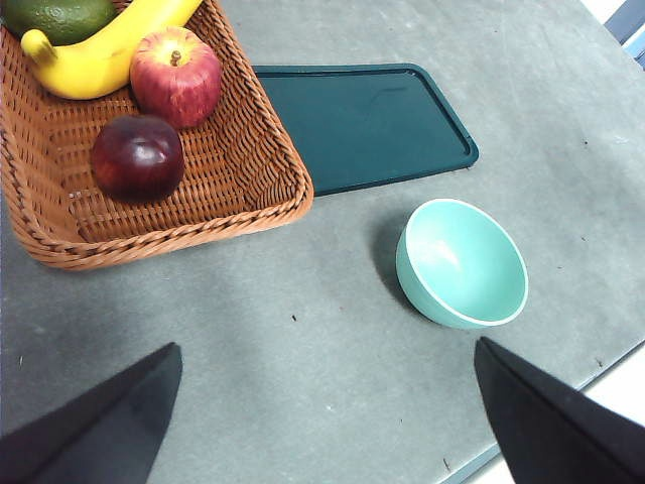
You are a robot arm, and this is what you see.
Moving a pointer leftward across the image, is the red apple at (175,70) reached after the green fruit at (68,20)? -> no
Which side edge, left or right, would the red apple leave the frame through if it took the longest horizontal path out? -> right
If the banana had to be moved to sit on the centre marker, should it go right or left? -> right
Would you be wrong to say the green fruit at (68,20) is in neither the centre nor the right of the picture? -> no
